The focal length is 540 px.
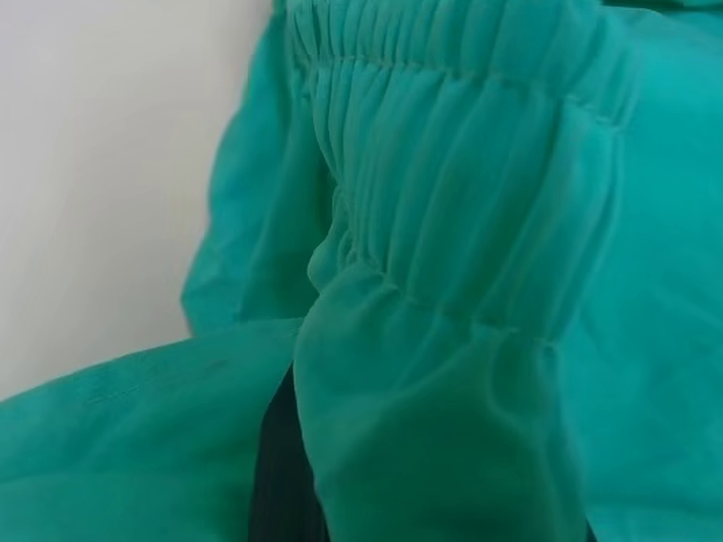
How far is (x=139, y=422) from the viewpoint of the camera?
97 mm

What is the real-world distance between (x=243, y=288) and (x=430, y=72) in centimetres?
10.2

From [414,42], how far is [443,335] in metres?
0.036

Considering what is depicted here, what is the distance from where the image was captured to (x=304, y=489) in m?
0.062

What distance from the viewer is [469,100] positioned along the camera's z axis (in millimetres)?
62

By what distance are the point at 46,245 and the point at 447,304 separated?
0.169m

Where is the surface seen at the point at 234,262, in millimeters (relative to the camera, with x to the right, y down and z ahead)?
(-38, -3, 159)

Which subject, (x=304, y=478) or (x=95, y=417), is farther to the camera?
(x=95, y=417)

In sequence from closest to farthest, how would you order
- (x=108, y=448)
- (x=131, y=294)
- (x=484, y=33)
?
(x=484, y=33), (x=108, y=448), (x=131, y=294)

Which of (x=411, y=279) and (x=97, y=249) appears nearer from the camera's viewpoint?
(x=411, y=279)

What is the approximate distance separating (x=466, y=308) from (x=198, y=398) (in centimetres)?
5.7

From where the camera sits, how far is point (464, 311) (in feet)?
0.212

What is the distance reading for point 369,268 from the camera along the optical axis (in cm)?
7.2

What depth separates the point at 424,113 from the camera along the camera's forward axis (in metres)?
0.065

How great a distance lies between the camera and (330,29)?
81 millimetres

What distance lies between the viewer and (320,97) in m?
0.084

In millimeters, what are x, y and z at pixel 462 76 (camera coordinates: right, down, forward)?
(12, -23, 63)

